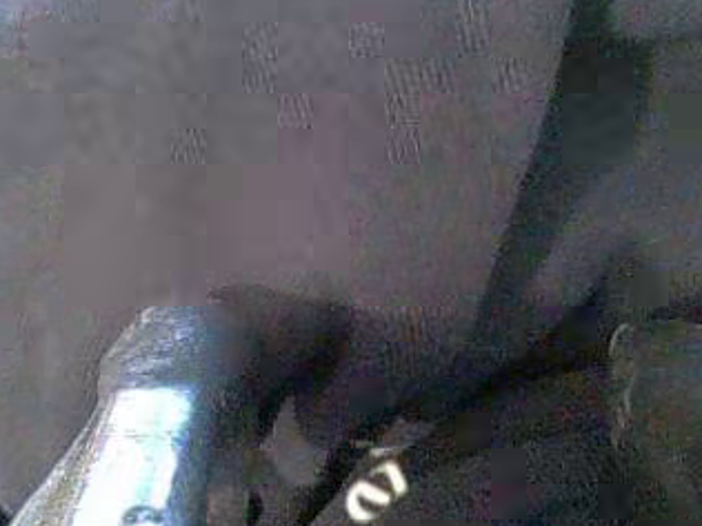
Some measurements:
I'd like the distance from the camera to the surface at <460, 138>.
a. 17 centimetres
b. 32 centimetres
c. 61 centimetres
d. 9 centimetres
d
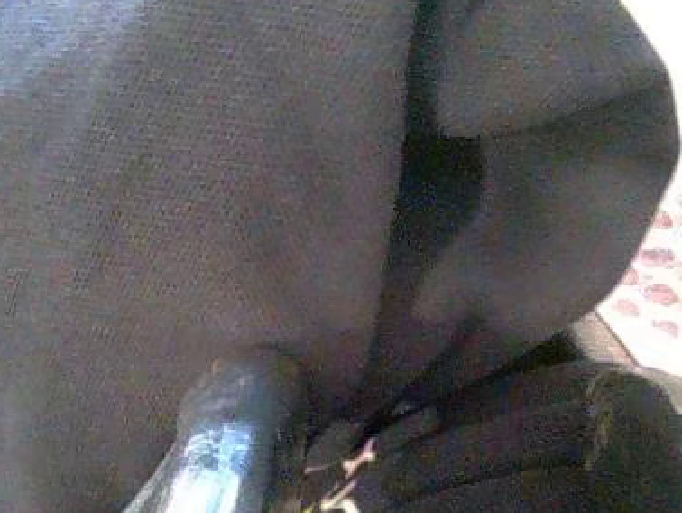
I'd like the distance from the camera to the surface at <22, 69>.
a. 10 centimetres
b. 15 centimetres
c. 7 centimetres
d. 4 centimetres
a
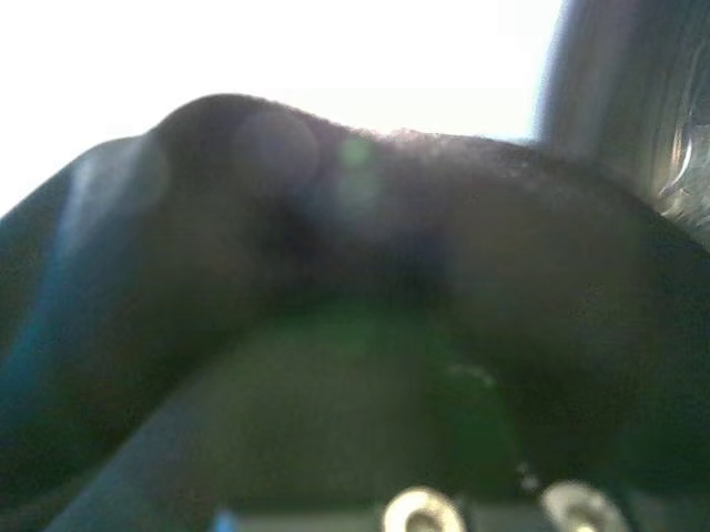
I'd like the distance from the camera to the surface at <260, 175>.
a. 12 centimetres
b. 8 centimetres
b
